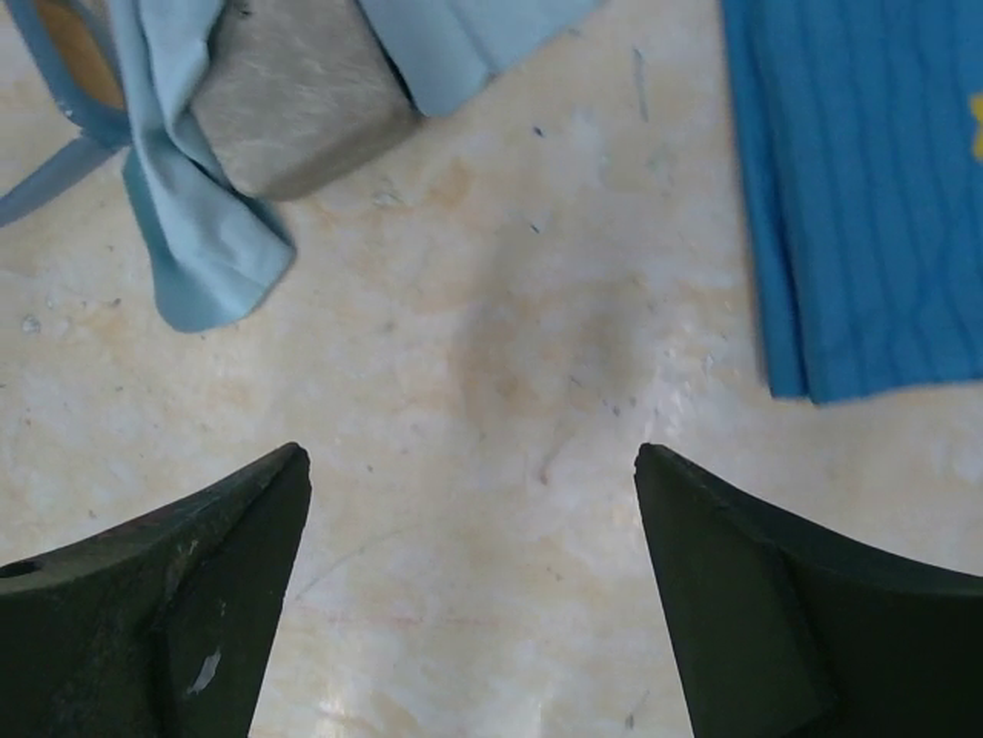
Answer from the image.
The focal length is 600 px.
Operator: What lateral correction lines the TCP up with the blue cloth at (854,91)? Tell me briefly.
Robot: From here, 11.8 centimetres to the right.
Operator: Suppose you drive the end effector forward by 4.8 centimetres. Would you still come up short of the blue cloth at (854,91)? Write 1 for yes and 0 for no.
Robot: 1
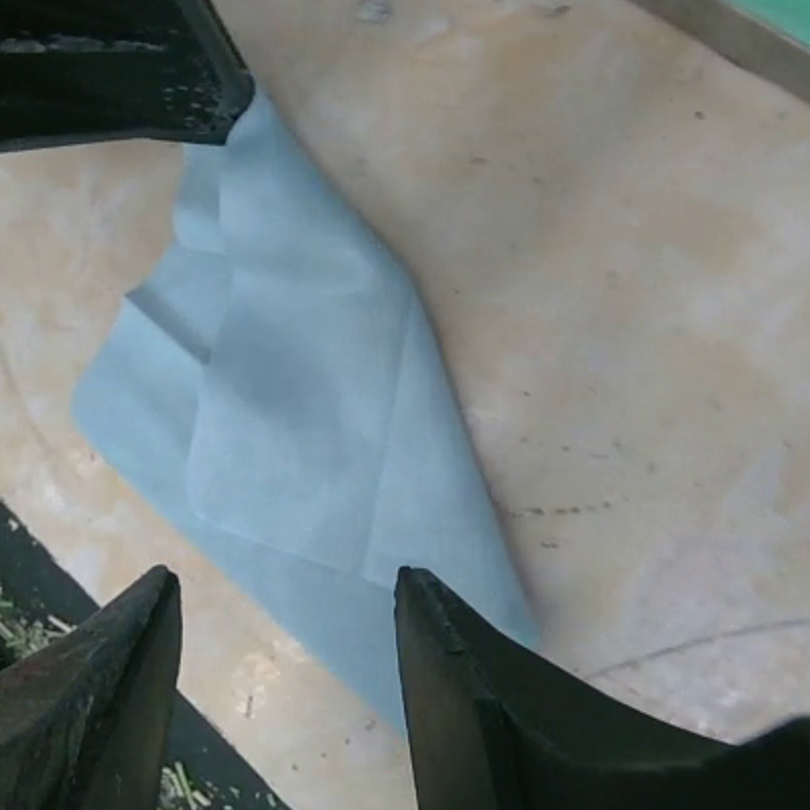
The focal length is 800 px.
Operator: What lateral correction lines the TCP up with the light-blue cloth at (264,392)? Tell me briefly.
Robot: From here, 0.8 centimetres to the left.
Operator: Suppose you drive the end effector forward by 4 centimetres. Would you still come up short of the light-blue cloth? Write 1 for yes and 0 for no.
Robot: 1
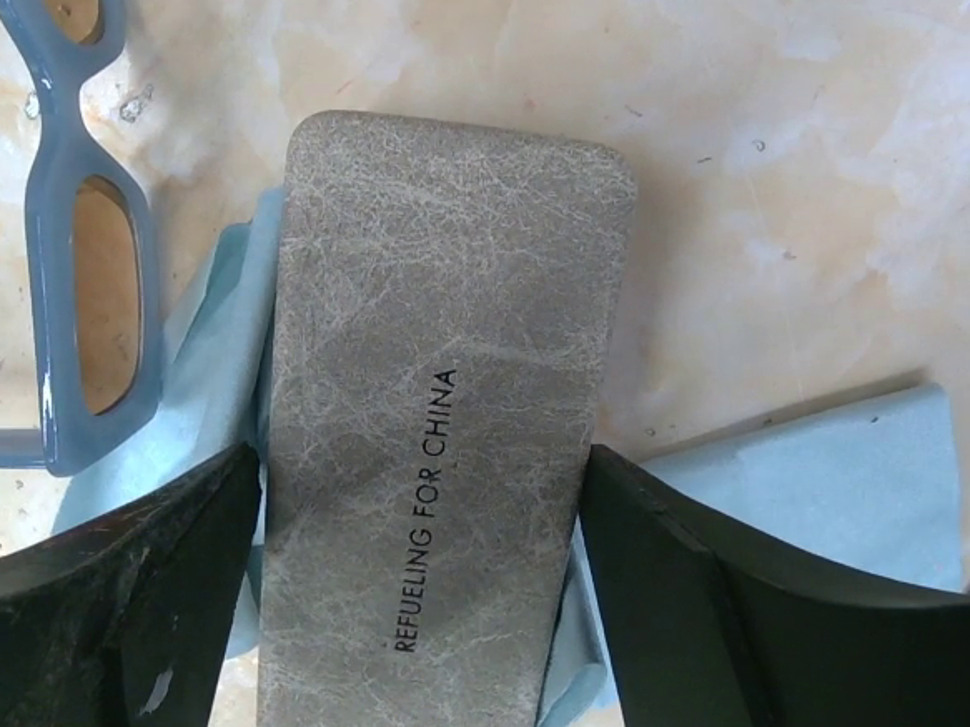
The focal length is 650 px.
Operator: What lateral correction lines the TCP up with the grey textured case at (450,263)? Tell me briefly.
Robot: From here, 0.6 centimetres to the right.
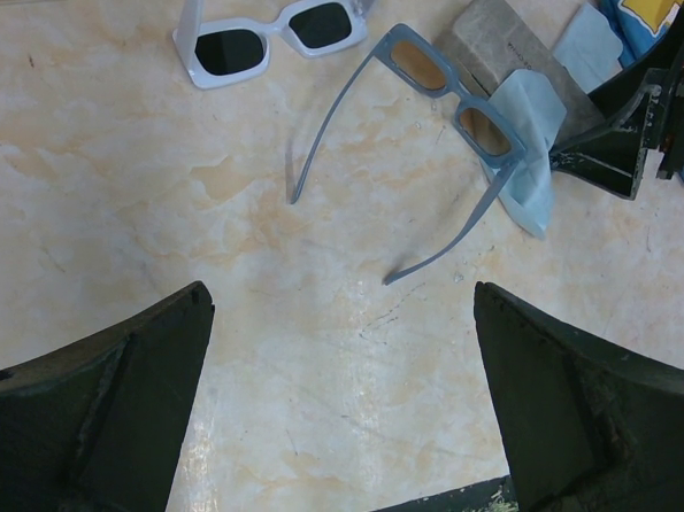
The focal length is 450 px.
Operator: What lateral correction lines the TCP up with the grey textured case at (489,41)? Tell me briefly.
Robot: From here, 11.7 centimetres to the right.
